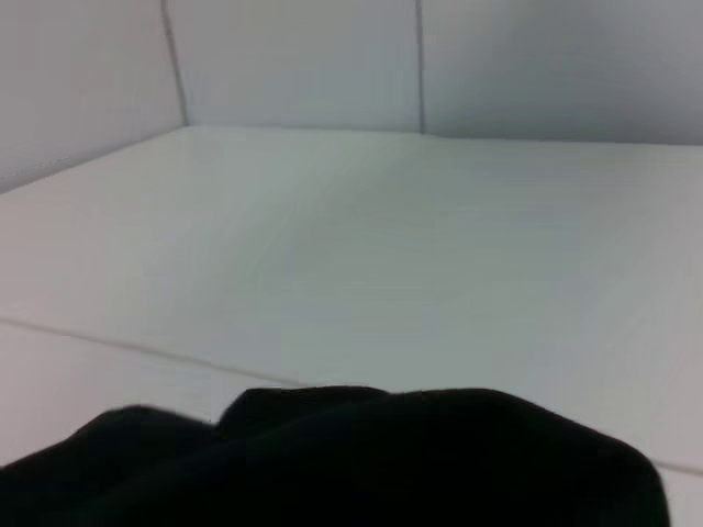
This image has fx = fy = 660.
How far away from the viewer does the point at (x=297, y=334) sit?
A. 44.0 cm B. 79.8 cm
A
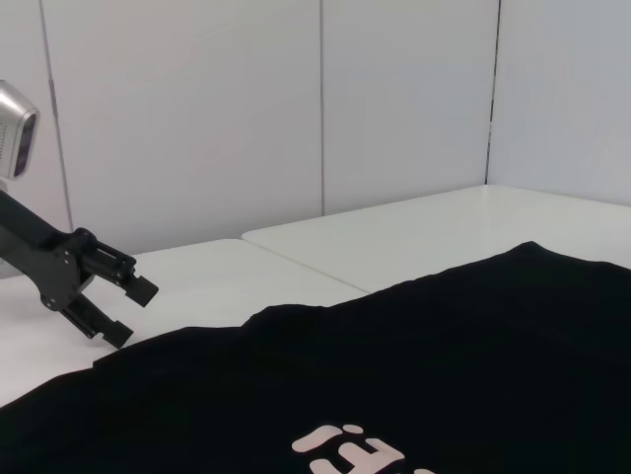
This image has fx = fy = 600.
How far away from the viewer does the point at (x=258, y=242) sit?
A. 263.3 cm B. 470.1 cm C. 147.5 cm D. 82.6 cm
D
